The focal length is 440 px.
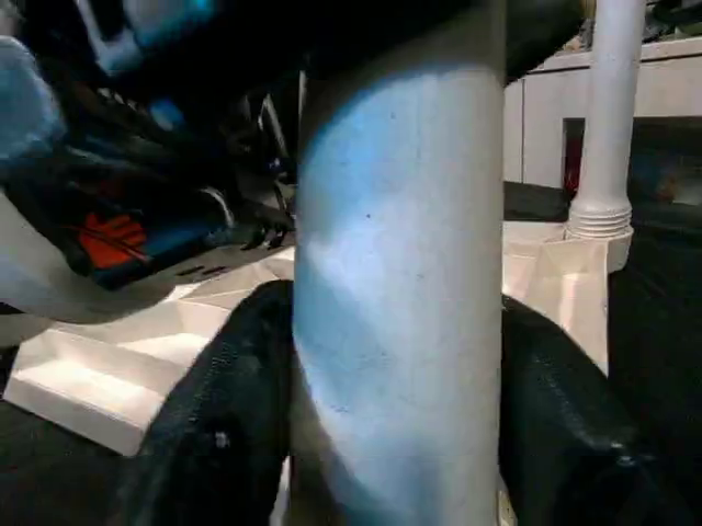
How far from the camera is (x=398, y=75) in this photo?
2.77 inches

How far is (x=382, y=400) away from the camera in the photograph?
7.2 cm

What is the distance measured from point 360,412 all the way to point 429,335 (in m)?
0.018

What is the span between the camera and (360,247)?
73 mm

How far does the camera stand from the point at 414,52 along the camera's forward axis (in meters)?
0.070

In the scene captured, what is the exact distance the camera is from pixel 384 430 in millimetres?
72

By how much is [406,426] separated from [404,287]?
0.077 feet

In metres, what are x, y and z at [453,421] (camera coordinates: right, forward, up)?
(0.018, 0.073, -0.027)

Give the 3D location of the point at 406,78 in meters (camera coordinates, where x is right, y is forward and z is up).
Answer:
(0.009, 0.070, 0.031)

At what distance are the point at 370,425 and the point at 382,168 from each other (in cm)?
4.3

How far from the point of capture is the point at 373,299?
7.2 cm

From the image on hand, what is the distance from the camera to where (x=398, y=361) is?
0.072m

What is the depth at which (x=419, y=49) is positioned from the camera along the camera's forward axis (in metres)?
0.070

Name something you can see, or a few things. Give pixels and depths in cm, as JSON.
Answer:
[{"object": "tube", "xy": [399, 275], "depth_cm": 7.2}]
